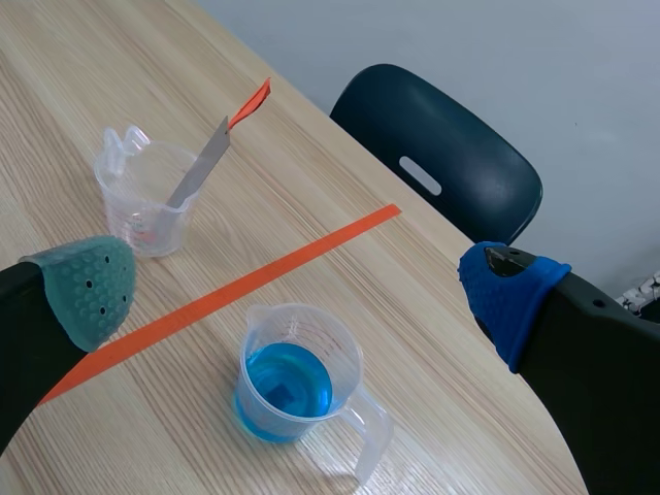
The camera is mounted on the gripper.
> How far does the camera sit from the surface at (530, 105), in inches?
~38.0 inches
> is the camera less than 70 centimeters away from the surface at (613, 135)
no
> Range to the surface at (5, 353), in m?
~0.074 meters
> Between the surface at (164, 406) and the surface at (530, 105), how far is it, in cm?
~100.1 centimeters
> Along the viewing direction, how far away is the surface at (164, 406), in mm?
~325 millimeters
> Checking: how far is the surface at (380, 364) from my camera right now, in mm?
~421 millimeters
